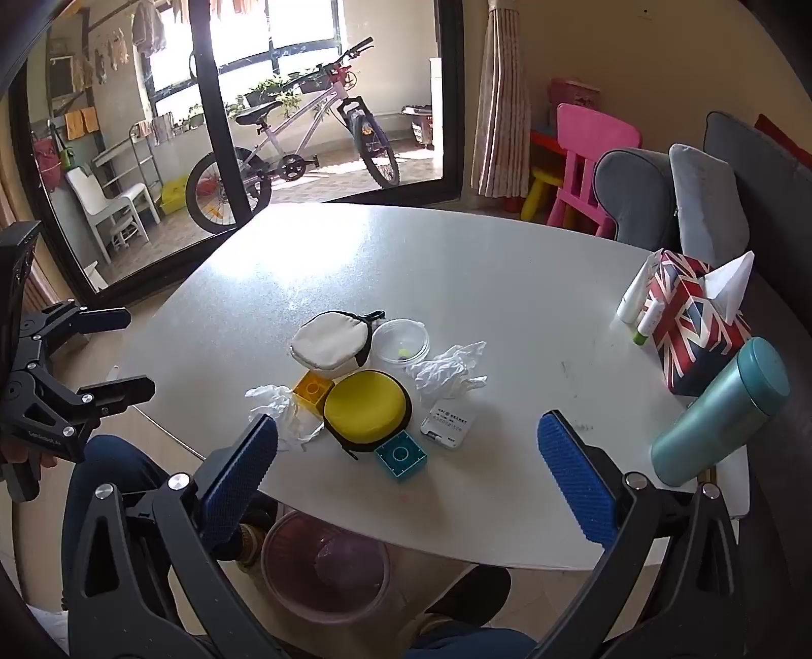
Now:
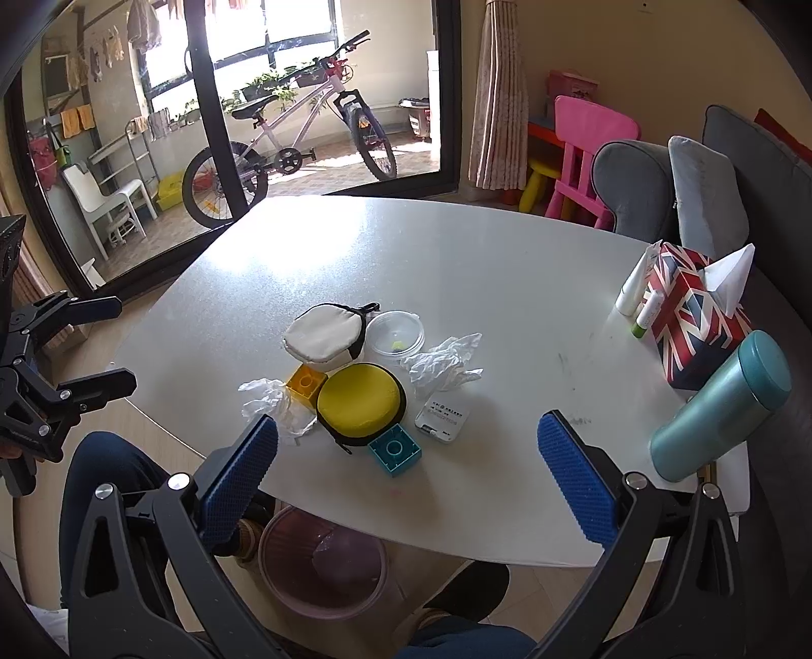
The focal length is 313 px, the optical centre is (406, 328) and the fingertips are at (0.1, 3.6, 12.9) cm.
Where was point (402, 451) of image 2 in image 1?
[408, 457]
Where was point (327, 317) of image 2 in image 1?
[333, 324]
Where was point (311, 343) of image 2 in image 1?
[318, 351]
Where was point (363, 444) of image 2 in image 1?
[370, 450]
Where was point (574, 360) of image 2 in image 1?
[577, 367]
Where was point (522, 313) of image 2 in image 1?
[526, 321]
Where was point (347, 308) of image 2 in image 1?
[354, 316]
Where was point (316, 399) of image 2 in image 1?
[323, 405]
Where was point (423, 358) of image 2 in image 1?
[428, 365]
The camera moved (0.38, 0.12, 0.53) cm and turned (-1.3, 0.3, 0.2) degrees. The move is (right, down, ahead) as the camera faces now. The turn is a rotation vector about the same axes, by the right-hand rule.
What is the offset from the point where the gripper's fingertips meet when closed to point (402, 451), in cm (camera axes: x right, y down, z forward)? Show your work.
In image 1: (408, 457)
Lens distortion: small
With the camera's turn undone = (408, 457) rotated by (1.3, -0.3, -0.2) degrees = (407, 449)
Parallax in x = 407 - 402 = 5 px, too small to triangulate
Estimated depth ≈ 23.7 cm
Right of the camera ≈ -0.3 cm
Down from the camera ≈ 9.9 cm
From the fingertips = (right, down, depth) - fingertips = (-0.3, 9.9, 23.7) - (0.1, 3.6, 12.9) = (-0.4, 6.3, 10.8) cm
Is that point where the fingertips would close? no
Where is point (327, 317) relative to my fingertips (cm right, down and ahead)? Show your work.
In image 1: (333, 324)
Lens distortion: small
With the camera's turn undone = (333, 324) rotated by (1.3, -0.3, -0.2) degrees = (331, 317)
Parallax in x = 331 - 327 = 4 px, too small to triangulate
Estimated depth ≈ 31.8 cm
Right of the camera ≈ -8.2 cm
Down from the camera ≈ -1.2 cm
From the fingertips = (right, down, depth) - fingertips = (-8.2, -1.2, 31.8) - (0.1, 3.6, 12.9) = (-8.3, -4.8, 18.9) cm
Is that point where the fingertips would close? no
